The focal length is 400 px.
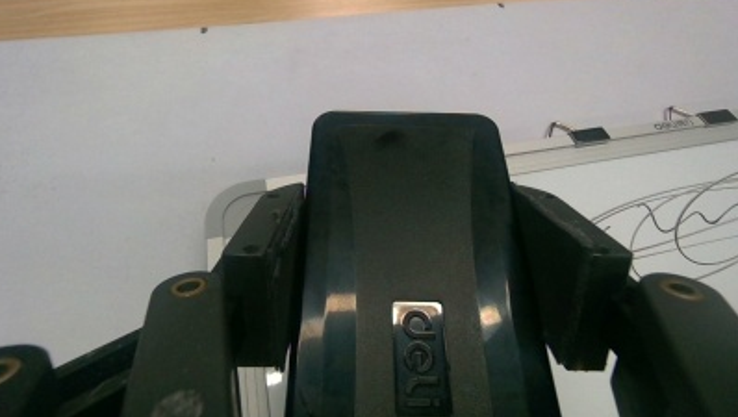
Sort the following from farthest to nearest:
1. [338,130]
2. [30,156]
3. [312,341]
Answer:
[30,156] > [338,130] > [312,341]

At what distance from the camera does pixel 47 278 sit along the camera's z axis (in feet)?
0.500

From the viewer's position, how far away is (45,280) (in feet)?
0.499

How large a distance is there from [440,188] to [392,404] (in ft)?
0.148

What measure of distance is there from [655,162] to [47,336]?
0.866 feet

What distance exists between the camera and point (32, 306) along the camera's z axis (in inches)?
5.75

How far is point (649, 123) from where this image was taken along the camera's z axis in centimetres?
20.1

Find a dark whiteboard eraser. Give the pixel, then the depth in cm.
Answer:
(407, 265), 8.0 cm

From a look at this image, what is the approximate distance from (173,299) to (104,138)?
0.171 meters

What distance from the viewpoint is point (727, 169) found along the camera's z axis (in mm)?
192

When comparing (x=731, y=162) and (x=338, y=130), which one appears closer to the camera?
(x=338, y=130)

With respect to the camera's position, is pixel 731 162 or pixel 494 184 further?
pixel 731 162

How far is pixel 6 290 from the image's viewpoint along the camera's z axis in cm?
14.9

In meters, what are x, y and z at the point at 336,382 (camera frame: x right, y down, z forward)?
(-0.006, 0.030, 0.069)

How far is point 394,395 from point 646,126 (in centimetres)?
20.1

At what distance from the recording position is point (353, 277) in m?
0.078

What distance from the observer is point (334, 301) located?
0.250 feet

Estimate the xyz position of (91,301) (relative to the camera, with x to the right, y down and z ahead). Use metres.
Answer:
(-0.104, 0.035, 0.149)
